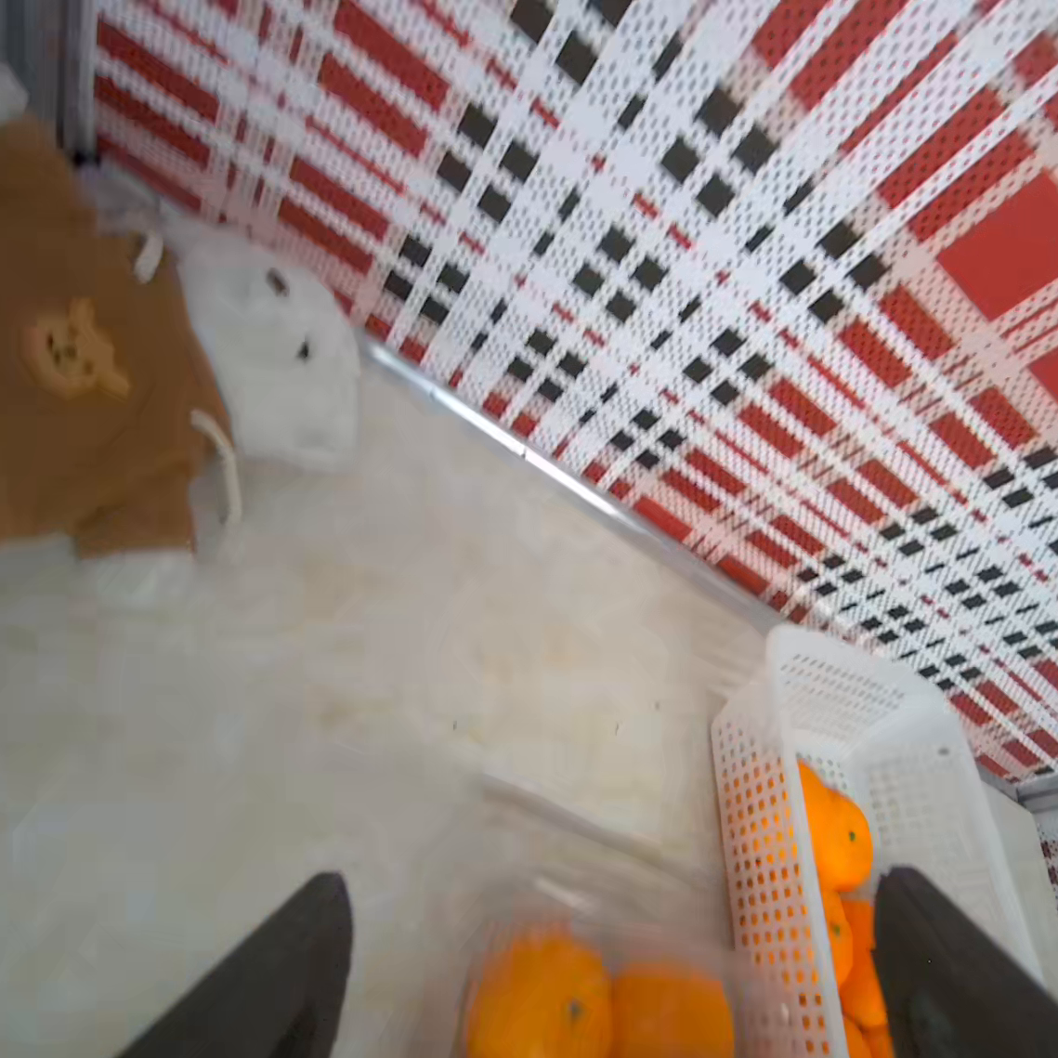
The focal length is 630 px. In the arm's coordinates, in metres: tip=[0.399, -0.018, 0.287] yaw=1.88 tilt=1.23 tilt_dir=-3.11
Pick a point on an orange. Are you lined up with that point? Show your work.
Orange: at (537, 1019)
Going straight down, the gripper lands at: (224, 1014)
Offset right in the image: about 0.124 m
Offset up in the image: about -0.001 m
Image right, in the arm's axes = (cos(yaw), sin(yaw)) = (cos(1.88), sin(1.88)) = (-0.304, 0.953)
Image up, in the arm's axes = (-sin(yaw), cos(yaw)) = (-0.953, -0.304)
Move = offset right * image right + offset up * image up = 0.124 * (-0.304, 0.953) + (-0.001) * (-0.953, -0.304) = (-0.037, 0.118) m
Target = tip + move = (0.399, -0.018) + (-0.037, 0.118) = (0.362, 0.100) m
Distance to move = sqrt((-0.037)^2 + 0.118^2) = 0.124 m
Lined up (within 0.02 m)? 0.124 >= 0.02, so no
